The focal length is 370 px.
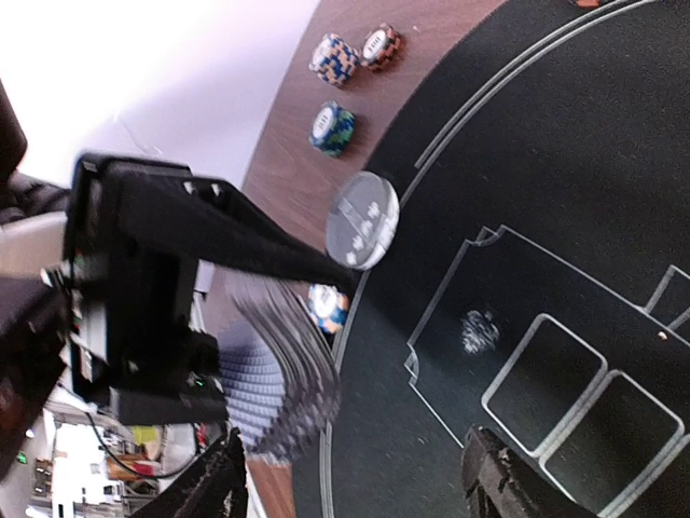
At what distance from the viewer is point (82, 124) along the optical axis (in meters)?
0.41

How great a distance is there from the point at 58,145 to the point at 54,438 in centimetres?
353.8

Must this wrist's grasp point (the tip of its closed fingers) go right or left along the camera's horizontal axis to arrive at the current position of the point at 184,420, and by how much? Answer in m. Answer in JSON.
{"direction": "left", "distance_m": 0.063}

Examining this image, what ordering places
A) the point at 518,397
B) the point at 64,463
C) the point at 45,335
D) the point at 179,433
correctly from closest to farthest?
the point at 45,335 < the point at 518,397 < the point at 179,433 < the point at 64,463

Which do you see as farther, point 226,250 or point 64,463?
point 64,463

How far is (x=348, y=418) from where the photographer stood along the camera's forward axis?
201mm

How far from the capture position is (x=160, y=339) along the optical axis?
146mm

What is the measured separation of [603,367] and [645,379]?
0.63 inches

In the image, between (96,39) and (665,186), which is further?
(96,39)

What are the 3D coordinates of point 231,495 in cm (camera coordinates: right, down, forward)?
(-3.1, 6.3, 7.8)

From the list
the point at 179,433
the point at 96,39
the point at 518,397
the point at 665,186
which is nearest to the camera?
the point at 665,186

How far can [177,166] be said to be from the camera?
145 mm

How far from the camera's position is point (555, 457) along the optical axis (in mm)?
103

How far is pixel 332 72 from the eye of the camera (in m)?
0.29

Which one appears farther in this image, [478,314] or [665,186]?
[478,314]

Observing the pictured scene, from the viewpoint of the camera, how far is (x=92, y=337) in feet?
0.35

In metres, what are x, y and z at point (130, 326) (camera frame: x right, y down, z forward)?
(-0.083, 0.027, 0.119)

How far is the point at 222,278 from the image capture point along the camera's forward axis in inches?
18.77

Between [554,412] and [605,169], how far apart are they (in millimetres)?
90

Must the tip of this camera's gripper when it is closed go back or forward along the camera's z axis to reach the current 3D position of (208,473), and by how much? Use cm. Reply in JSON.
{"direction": "back", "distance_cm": 2.4}

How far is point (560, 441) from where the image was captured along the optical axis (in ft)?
0.34

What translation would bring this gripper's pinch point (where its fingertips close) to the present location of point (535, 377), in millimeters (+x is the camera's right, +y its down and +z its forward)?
(67, -9, 27)

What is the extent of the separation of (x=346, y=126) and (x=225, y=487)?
249 millimetres

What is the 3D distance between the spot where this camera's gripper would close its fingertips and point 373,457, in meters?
0.10

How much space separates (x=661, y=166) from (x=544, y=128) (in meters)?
0.06

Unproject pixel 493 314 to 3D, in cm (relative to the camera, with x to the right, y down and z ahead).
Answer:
(5.9, 2.4, 14.1)

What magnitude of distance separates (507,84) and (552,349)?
123 millimetres
